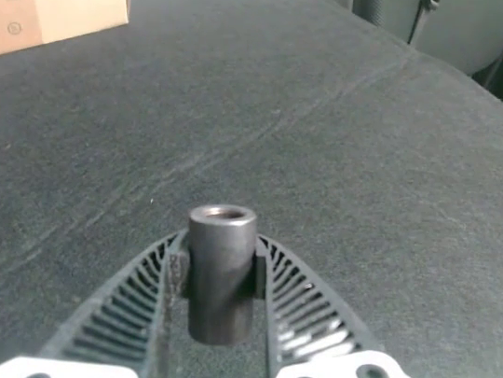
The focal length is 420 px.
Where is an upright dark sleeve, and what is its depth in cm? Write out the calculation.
Position in the image: (222, 253)
Opposite edges: (188, 274), (255, 276)
Span in the image = sqrt((255 - 188)^2 + (276 - 274)^2) = 67 px
True span: about 1.9 cm
Distance from the camera = focal length * true span / span in the image = 420 * 1.9 / 67 = 11.9 cm
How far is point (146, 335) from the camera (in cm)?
8.7
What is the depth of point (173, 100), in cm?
34.2
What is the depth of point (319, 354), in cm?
8.3
